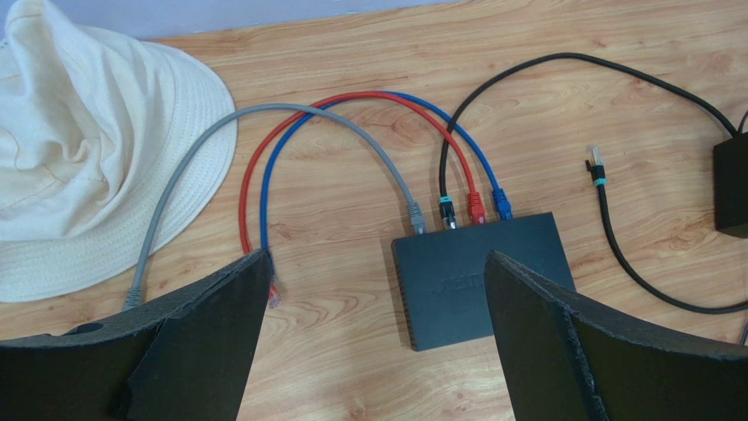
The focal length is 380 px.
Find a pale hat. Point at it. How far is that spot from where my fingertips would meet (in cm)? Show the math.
Where the fingertips would meet: at (377, 262), depth: about 14.9 cm
Pale hat: at (113, 100), depth: about 30.4 cm
Ahead = object depth - fingertip depth = 30.4 - 14.9 = 15.5 cm
Right of the fingertips: about -21.5 cm
Down from the fingertips: about -11.1 cm
Total distance = sqrt(ahead^2 + right^2 + down^2) = sqrt(15.5^2 + (-21.5)^2 + (-11.1)^2) = 28.7 cm
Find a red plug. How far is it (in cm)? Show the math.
Position in the image: (476, 211)
Edges: (472, 192), (479, 223)
Size in pixels = sqrt((479 - 472)^2 + (223 - 192)^2) = 32 px
True size: about 3.1 cm
Depth = focal length * true size / size in pixels = 380 * 3.1 / 32 = 36.8 cm
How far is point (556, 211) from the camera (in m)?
0.40
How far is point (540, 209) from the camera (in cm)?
39.5
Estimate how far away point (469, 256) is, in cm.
34.7
